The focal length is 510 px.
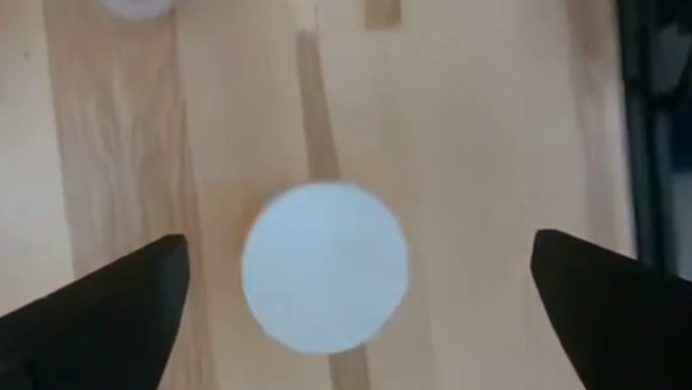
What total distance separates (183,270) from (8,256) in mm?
115

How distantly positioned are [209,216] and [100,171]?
4.3 cm

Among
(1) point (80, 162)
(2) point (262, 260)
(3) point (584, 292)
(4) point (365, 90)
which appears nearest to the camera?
(3) point (584, 292)

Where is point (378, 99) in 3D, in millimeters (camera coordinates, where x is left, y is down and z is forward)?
(-13, -39, 205)

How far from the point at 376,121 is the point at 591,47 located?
0.104m

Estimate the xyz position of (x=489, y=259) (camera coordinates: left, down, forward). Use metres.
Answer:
(-0.061, 0.027, 0.223)

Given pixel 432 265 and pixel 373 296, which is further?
pixel 432 265

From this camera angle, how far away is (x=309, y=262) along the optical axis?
5.24 inches

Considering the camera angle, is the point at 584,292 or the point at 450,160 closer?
the point at 584,292

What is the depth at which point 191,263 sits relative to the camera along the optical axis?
0.630ft

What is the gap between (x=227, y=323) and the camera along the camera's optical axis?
19.8cm

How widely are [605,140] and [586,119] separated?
1.3 cm

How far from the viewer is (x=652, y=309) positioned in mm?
77

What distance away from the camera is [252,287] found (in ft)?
0.427

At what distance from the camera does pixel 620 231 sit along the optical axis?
9.32 inches

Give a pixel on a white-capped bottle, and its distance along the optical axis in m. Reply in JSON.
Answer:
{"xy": [326, 268], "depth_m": 0.134}

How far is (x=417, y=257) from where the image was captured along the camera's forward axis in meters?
0.215

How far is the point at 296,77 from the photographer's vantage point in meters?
0.196
